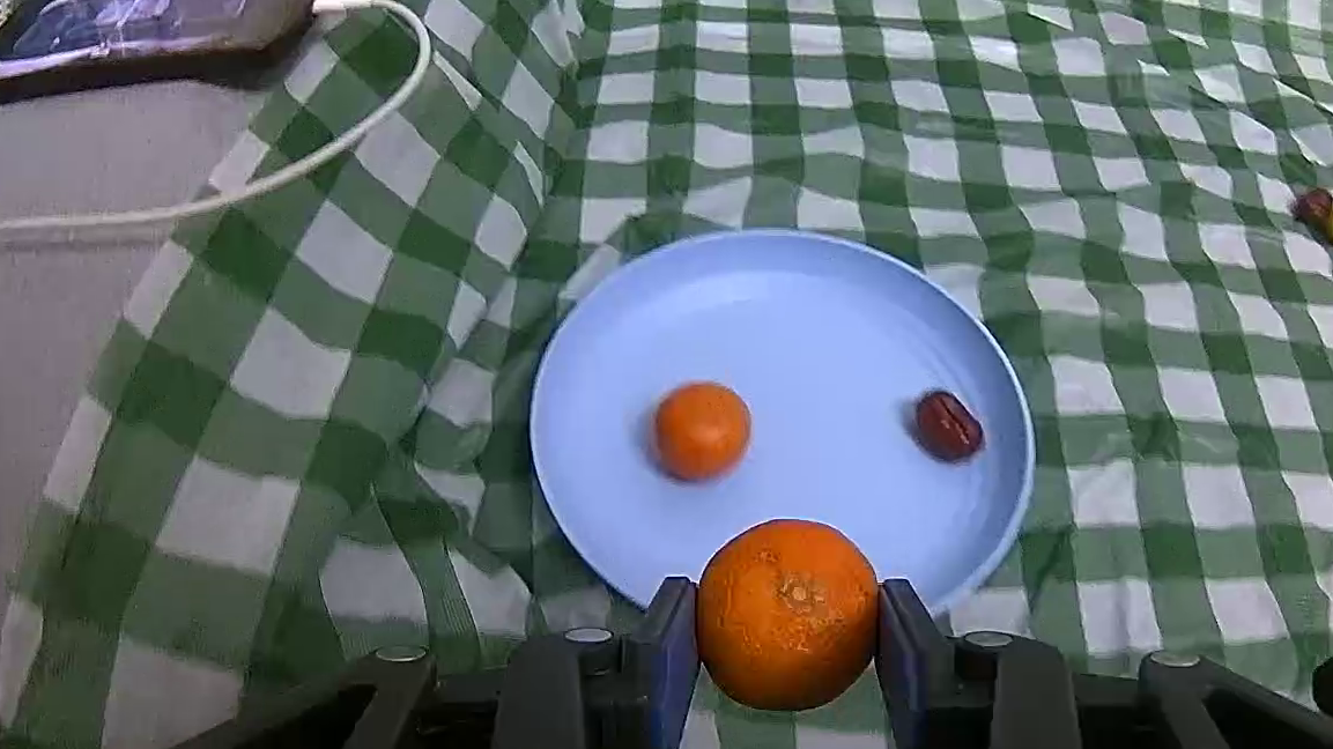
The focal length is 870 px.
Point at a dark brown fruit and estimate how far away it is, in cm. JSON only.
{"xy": [948, 429], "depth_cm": 35.1}
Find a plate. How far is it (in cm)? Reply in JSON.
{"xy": [827, 335], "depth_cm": 38.6}
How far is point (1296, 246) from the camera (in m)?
0.472
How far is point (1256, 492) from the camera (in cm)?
36.3
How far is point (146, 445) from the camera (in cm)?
18.1
